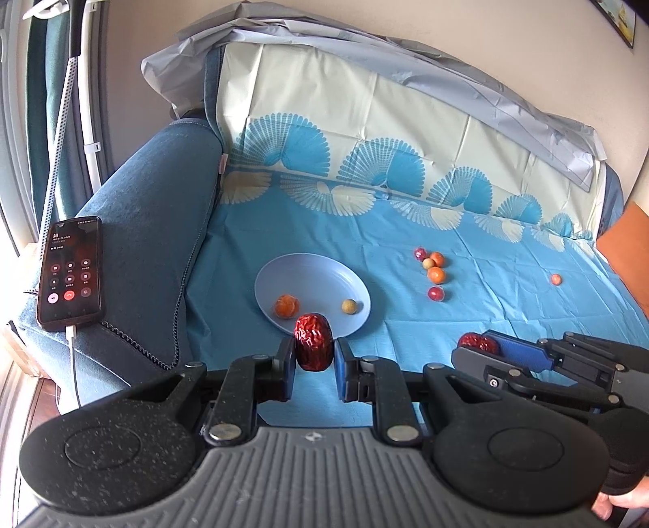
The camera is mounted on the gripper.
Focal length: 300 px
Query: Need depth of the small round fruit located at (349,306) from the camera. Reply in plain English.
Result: From the lens, the small round fruit located at (349,306) is about 20.1 in away.
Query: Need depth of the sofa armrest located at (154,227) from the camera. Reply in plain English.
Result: From the lens, the sofa armrest located at (154,227) is about 14.8 in away.
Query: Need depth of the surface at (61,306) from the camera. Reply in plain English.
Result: From the lens, the surface at (61,306) is about 8.5 in away.
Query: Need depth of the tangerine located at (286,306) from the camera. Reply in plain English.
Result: From the lens, the tangerine located at (286,306) is about 18.5 in away.
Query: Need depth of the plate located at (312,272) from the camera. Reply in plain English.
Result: From the lens, the plate located at (312,272) is about 22.6 in away.
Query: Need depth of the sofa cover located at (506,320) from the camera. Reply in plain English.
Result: From the lens, the sofa cover located at (506,320) is about 22.8 in away.
